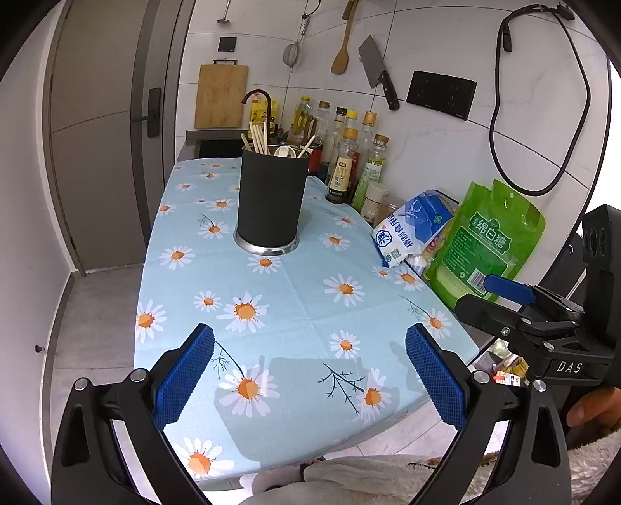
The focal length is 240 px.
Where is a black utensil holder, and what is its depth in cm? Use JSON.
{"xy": [272, 183], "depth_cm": 32.9}
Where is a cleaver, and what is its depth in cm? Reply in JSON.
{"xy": [376, 72], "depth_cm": 49.6}
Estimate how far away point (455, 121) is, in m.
0.354
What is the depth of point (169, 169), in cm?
112.8
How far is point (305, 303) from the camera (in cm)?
33.0
